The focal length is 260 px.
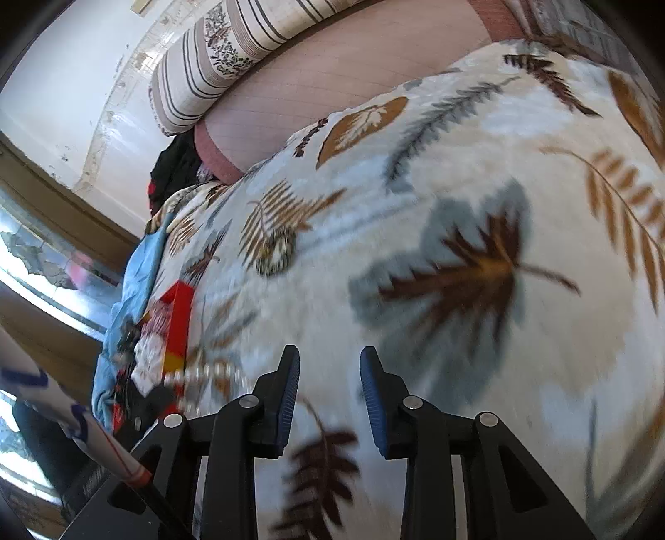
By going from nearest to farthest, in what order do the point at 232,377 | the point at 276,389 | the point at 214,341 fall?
the point at 276,389 < the point at 232,377 < the point at 214,341

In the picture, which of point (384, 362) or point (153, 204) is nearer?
point (384, 362)

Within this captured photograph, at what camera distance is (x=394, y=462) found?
108mm

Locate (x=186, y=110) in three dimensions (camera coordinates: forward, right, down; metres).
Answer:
(0.384, -0.303, -0.377)

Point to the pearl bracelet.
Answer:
(208,374)

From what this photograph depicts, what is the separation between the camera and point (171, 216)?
0.614m

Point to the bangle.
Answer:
(277,249)

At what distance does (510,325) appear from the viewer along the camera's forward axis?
108 millimetres

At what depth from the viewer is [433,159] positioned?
19.1 centimetres

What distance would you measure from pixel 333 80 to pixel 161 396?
51.7 cm

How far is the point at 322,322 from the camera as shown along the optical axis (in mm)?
187

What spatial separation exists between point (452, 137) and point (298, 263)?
7.53 inches

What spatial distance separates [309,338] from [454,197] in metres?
0.151

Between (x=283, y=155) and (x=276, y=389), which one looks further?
(x=283, y=155)

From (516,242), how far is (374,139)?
8.22 inches

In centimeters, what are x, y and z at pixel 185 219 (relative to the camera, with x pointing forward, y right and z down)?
(57.4, -37.2, -17.7)

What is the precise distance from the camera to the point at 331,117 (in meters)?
0.369

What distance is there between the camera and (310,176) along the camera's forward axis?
0.970ft

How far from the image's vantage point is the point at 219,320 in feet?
0.889
